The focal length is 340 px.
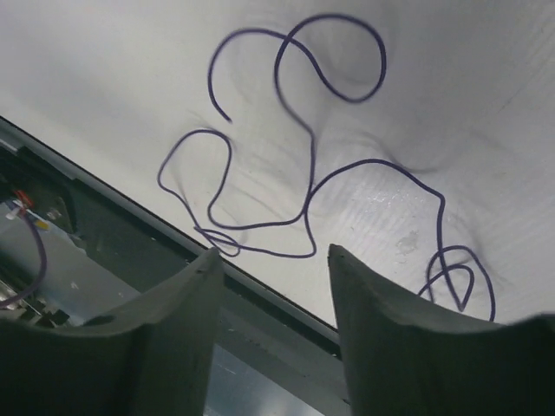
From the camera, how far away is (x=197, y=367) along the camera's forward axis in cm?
10.3

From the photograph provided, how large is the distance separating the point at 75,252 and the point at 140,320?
1.404ft

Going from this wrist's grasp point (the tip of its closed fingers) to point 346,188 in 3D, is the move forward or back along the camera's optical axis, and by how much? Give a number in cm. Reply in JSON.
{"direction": "forward", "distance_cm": 2.3}

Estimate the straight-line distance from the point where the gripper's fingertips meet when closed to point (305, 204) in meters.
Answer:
0.05

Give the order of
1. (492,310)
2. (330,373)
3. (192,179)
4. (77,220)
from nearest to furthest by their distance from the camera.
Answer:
(492,310) < (192,179) < (330,373) < (77,220)

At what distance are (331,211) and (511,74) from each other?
101mm

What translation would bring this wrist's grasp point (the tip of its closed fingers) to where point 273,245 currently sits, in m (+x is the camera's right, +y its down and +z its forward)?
(-0.002, 0.005, 0.081)

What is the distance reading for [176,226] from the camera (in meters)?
0.28

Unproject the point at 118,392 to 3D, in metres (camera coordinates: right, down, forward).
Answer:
(-0.028, 0.031, 0.058)

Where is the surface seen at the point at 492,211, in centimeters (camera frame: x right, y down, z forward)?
(9.3, 0.0, 14.5)

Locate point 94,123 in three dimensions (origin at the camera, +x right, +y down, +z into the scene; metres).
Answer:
(-0.130, -0.063, 0.237)

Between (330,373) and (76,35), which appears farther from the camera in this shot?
(330,373)

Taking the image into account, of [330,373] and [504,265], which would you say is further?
[330,373]

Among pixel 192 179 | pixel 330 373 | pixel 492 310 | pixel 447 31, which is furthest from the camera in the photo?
pixel 330 373

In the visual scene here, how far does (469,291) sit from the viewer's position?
0.18 metres

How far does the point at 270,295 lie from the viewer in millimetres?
277

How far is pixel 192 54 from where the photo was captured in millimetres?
164

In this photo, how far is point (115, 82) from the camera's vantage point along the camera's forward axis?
201 millimetres

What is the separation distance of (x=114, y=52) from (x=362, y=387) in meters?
0.20

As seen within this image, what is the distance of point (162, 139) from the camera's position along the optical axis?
0.21 metres

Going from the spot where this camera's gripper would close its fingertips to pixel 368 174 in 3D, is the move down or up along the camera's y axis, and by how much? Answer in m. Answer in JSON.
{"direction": "up", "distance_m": 0.036}

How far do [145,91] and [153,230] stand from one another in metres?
0.14

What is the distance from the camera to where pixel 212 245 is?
27.0 centimetres

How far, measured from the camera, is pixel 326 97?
14.7 cm

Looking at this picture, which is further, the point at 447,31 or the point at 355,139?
the point at 355,139

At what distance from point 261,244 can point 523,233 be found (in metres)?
0.15

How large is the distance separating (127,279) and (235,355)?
15.3cm
